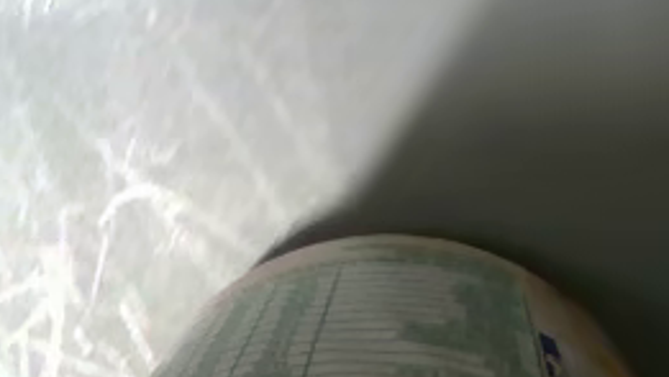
What's the distance to the spot at pixel (x=629, y=157) from the camera position? Give it in cm. Round it. Leave out the unit.
Answer: 10
Camera-to-spot at pixel (x=83, y=188) range? Give it in cm. Round it. Leave out the unit.
Answer: 11
Quick one: depth of the spot at pixel (x=334, y=55)? Give it in cm. Round it. Leave out the unit.
Answer: 10
I wonder if the spot at pixel (x=262, y=221) is further away from the camera than the spot at pixel (x=401, y=301). Reply YES or NO.
Answer: YES
how far away is the spot at pixel (x=629, y=157) from the spot at pixel (x=334, y=55)
Give it in cm. Round it. Leave out the unit.
Answer: 4
What's the depth to the spot at pixel (x=173, y=78)? Give it in cm. Round it. Leave out the unit.
Answer: 11
Guess how far the spot at pixel (x=16, y=232) is from the lens. Give it in cm. Round it. Leave out the unit.
Answer: 12
